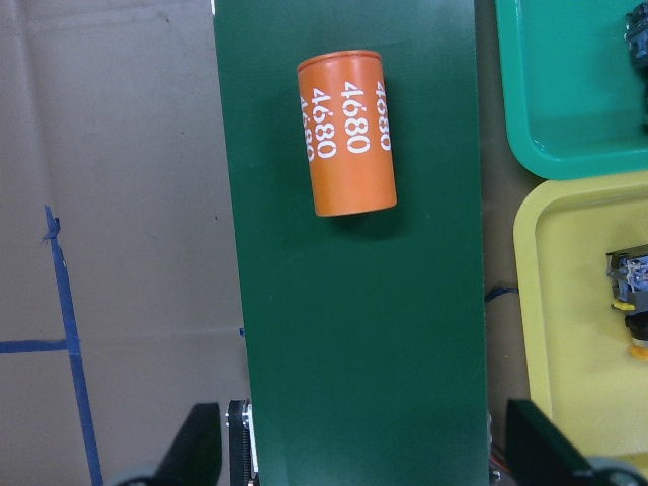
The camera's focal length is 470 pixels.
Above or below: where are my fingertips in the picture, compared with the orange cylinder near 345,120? below
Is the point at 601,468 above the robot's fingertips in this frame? nope
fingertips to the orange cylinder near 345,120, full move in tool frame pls left by 3 millimeters; up by 112 millimeters; forward by 82 millimeters
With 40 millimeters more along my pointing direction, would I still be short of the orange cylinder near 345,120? yep
